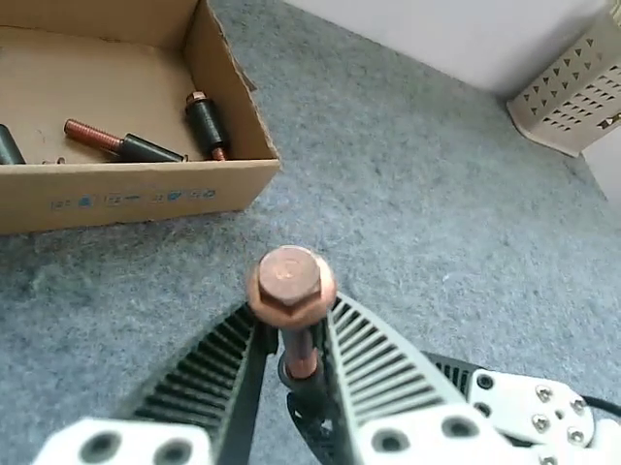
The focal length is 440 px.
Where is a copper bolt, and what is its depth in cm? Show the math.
Position in the image: (289, 290)
Edges: (270, 325), (336, 288)
Size in pixels = √((336 − 270)² + (325 − 288)²) = 76 px
Physical size ≈ 2.0 cm
Distance from the camera = focal length × physical size / size in pixels = 440 × 2.0 / 76 = 11.6 cm
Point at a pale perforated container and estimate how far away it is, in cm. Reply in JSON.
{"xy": [577, 92], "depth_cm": 57.1}
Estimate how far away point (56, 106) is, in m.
0.263
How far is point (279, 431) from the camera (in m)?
0.236
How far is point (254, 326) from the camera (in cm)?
10.5
